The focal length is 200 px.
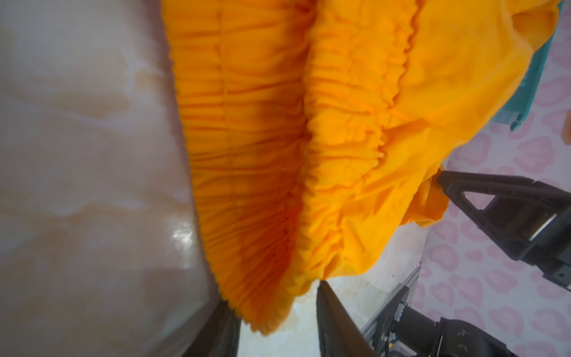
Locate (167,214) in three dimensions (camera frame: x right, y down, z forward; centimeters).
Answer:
(-3.8, 1.1, 6.7)

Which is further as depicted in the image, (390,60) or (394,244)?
(394,244)

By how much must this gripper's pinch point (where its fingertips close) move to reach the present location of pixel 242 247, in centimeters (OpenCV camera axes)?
(-1.3, -2.6, -1.7)

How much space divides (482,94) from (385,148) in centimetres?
5.2

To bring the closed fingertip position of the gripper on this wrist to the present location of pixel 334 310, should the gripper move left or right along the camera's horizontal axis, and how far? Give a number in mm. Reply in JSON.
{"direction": "right", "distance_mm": 21}

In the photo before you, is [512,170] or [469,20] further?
[512,170]

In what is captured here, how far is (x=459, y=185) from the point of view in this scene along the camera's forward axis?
210 mm

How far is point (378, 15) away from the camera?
0.056 m

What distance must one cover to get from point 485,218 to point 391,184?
0.196 meters

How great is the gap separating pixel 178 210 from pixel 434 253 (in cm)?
78.9

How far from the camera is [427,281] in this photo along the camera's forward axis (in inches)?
24.76

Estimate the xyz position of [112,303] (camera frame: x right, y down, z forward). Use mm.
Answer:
(-51, 36, 61)

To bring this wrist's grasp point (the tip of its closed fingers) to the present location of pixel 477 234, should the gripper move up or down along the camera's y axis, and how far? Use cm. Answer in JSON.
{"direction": "down", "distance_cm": 9.8}

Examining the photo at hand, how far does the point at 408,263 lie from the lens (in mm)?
437

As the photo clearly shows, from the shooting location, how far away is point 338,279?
182 millimetres

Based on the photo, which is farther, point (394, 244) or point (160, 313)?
point (394, 244)

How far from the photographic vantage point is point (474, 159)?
0.584m

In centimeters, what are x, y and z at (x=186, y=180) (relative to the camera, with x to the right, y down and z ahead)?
(-3.2, 0.1, 6.9)

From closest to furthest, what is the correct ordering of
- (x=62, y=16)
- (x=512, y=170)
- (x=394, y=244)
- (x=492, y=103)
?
(x=62, y=16) → (x=492, y=103) → (x=394, y=244) → (x=512, y=170)

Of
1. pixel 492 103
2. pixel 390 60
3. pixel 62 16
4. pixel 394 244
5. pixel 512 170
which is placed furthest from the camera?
pixel 512 170

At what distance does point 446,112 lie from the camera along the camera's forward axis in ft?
0.272

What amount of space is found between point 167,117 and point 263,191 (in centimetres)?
3.8

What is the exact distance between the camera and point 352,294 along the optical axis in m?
0.216

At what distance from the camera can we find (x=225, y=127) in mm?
62

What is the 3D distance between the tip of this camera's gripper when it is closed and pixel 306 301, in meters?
0.067

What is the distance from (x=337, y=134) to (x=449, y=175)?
0.230 meters

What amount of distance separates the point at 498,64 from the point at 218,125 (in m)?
0.112
